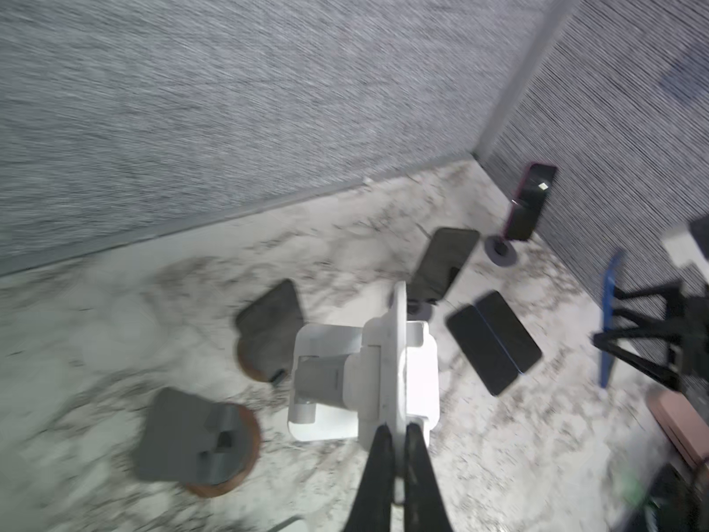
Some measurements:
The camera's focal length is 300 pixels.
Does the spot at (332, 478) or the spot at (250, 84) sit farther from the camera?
The spot at (250, 84)
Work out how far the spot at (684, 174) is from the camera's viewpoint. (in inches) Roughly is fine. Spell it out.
Eighteen inches
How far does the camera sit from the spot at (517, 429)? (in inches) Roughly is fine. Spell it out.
Seventeen inches
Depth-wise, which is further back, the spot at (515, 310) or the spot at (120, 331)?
The spot at (515, 310)
